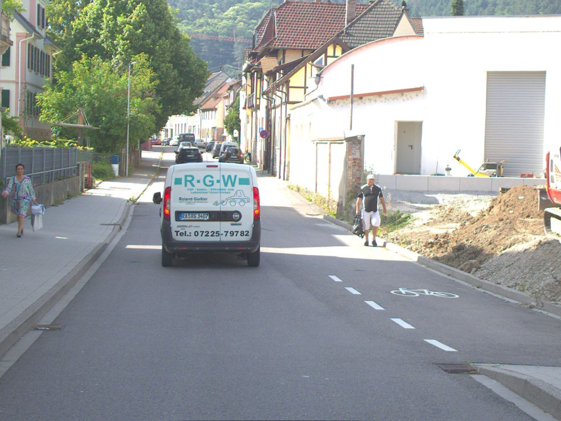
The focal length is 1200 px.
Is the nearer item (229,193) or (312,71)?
(229,193)

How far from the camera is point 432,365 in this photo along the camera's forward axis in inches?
406

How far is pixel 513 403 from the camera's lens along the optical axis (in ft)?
28.6

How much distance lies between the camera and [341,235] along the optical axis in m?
31.6

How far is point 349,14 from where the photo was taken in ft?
250

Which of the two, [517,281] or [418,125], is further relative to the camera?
[418,125]

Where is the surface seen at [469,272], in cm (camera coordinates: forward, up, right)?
(2109, -108, 331)

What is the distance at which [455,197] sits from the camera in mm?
36956

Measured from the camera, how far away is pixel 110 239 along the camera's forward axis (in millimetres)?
27507

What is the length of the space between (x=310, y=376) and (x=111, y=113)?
59.1 meters

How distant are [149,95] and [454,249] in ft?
152

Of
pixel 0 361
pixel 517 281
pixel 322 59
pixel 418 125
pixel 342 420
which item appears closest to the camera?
pixel 342 420

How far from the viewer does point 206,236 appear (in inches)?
804

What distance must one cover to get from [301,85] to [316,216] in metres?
32.4

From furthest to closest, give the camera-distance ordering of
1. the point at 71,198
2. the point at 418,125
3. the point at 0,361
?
1. the point at 418,125
2. the point at 71,198
3. the point at 0,361

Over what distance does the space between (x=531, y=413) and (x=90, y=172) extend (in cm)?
3996

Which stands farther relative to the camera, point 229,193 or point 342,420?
point 229,193

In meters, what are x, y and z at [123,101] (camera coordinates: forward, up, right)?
(68.30, 6.18, -8.95)

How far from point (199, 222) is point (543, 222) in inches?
303

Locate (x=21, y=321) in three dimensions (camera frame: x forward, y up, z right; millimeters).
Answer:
(12137, -1120, -2622)

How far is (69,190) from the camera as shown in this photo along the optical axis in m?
39.9

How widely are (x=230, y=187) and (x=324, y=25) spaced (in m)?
56.0

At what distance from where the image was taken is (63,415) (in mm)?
7912
